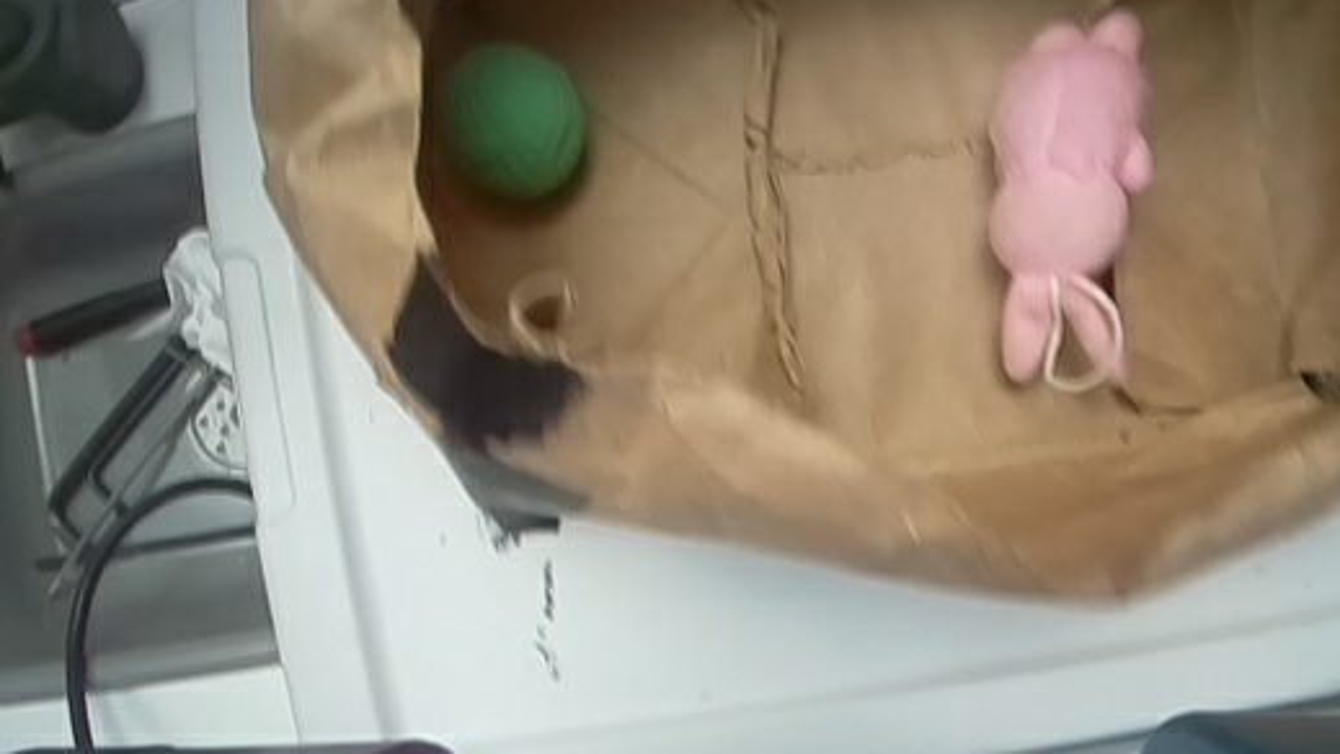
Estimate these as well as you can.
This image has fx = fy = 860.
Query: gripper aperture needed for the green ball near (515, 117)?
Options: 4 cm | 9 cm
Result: 4 cm
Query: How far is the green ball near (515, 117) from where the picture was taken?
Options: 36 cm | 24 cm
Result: 24 cm
